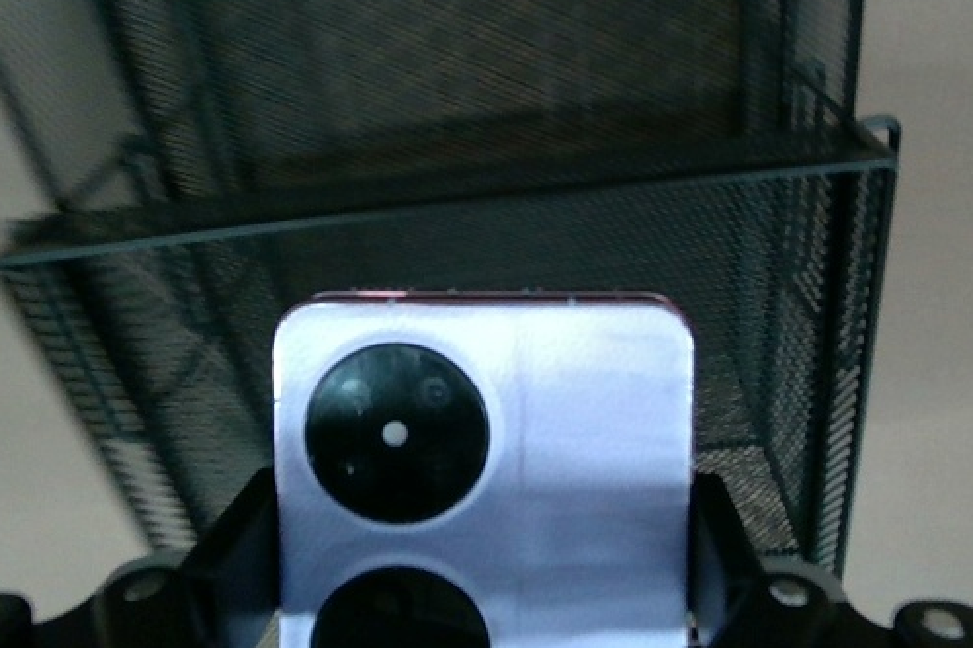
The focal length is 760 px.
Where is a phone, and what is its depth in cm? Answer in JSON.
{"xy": [487, 449], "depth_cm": 13.5}
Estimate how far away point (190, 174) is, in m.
0.313
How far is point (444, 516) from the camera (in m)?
0.135
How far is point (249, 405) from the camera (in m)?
0.332
